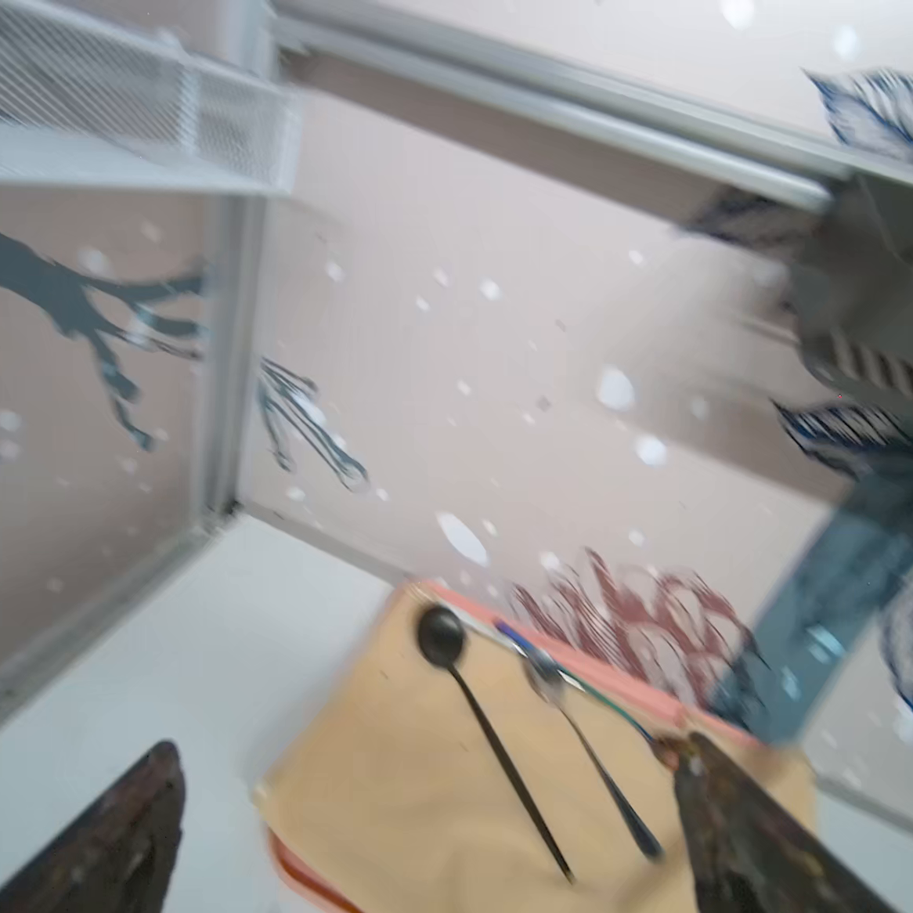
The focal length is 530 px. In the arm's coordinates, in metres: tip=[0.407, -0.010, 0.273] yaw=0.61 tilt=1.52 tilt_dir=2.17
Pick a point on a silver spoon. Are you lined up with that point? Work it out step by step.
Silver spoon: pixel (545, 680)
Spot straight below the gripper: below the image
Gap right in the image ~ 0.180 m
Gap up in the image ~ 0.256 m
Image right, in the arm's axes = (cos(yaw), sin(yaw)) = (cos(0.61), sin(0.61)) = (0.820, 0.573)
Image up, in the arm's axes = (-sin(yaw), cos(yaw)) = (-0.573, 0.820)
Move = gap right * image right + gap up * image up = 0.180 * (0.820, 0.573) + 0.256 * (-0.573, 0.820) = (0.001, 0.313) m
Target = tip + move = (0.407, -0.010) + (0.001, 0.313) = (0.408, 0.303) m
Length of the move = sqrt(0.001**2 + 0.313**2) = 0.313 m
Lined up (within 0.02 m)? 0.313 >= 0.02, so no
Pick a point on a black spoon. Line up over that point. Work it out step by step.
Black spoon: pixel (443, 634)
Spot straight below the gripper: below the image
Gap right in the image ~ 0.085 m
Gap up in the image ~ 0.274 m
Image right, in the arm's axes = (cos(yaw), sin(yaw)) = (cos(0.61), sin(0.61)) = (0.820, 0.573)
Image up, in the arm's axes = (-sin(yaw), cos(yaw)) = (-0.573, 0.820)
Move = gap right * image right + gap up * image up = 0.085 * (0.820, 0.573) + 0.274 * (-0.573, 0.820) = (-0.087, 0.273) m
Target = tip + move = (0.407, -0.010) + (-0.087, 0.273) = (0.320, 0.263) m
Length of the move = sqrt((-0.087)**2 + 0.273**2) = 0.287 m
Lined up already (within 0.02 m)? 0.287 >= 0.02, so no
